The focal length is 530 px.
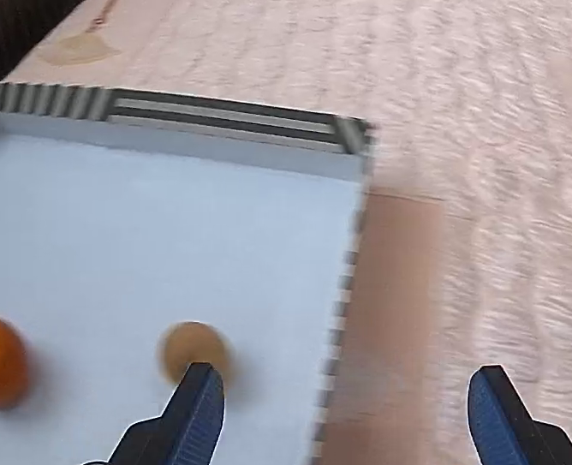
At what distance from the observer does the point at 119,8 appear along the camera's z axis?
0.37m

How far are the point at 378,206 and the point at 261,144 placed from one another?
61 mm

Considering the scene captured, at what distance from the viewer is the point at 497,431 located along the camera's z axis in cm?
8.6

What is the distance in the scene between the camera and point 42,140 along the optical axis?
266 mm

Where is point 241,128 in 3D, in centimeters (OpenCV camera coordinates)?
(-2.0, -4.7, 23.7)

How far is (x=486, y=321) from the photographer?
19.9 centimetres

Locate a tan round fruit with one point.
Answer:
(189, 349)

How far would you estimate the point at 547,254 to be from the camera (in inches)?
8.70

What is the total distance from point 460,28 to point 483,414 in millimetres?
329

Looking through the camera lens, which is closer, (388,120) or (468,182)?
(468,182)

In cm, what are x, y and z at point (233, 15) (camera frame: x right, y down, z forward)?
(-4.0, -15.5, 35.6)

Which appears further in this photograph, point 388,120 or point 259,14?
point 259,14

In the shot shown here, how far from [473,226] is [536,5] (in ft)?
0.93

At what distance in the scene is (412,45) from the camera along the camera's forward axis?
0.33m

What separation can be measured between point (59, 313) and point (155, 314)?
0.04 m

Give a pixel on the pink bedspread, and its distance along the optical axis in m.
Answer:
(435,52), 0.327 m

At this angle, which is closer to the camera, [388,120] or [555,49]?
[388,120]

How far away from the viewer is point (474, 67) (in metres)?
0.32

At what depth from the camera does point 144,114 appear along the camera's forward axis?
0.24m
